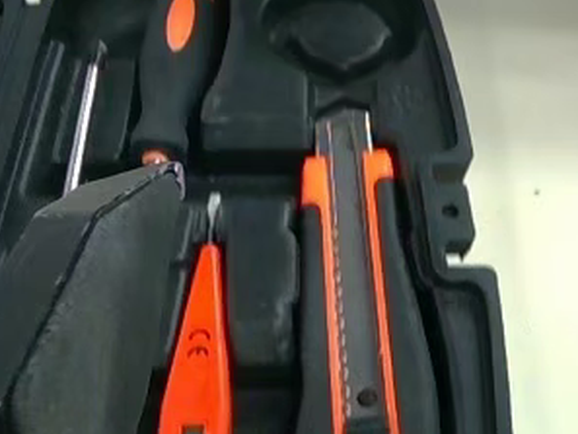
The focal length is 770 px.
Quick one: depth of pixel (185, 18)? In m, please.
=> 0.269 metres
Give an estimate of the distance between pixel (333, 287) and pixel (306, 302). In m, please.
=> 0.008 metres
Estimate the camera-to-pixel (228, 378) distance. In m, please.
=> 0.206 metres
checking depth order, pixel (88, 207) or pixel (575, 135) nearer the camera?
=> Pixel (88, 207)
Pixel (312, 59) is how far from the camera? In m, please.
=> 0.266 metres
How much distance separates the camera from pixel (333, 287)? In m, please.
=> 0.215 metres
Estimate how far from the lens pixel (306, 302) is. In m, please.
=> 0.214 metres
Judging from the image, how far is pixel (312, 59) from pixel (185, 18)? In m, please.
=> 0.046 metres
